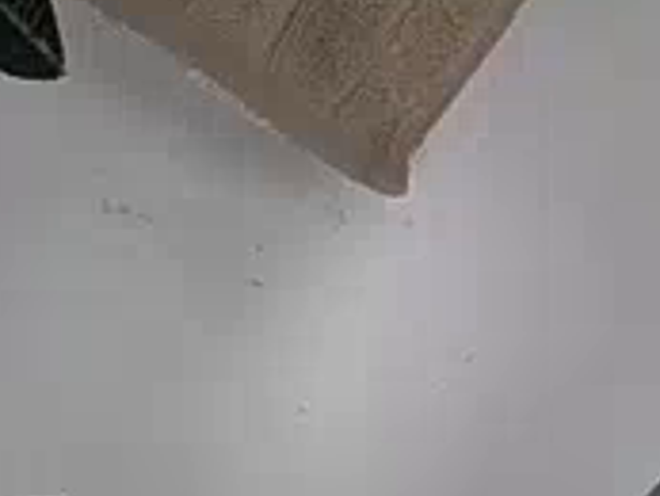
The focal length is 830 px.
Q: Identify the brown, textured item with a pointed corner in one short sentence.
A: It looks like a piece of cloth, possibly a towel.
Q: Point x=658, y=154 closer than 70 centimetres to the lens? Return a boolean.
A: true
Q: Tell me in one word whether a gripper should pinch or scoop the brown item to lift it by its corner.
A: Pinch
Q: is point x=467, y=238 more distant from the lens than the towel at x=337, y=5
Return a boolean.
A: true
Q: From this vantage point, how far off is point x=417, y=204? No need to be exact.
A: The depth of point x=417, y=204 is 29 centimetres.
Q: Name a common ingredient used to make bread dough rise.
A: Yeast
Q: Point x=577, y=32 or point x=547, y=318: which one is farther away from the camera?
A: Between point x=577, y=32 and point x=547, y=318, the more distant from the lens is point x=547, y=318.
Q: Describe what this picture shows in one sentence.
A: The corner of a brown, textured piece of what looks like fabric lies on a pale grey surface dotted with small specks, with part of a dark object at the top left.
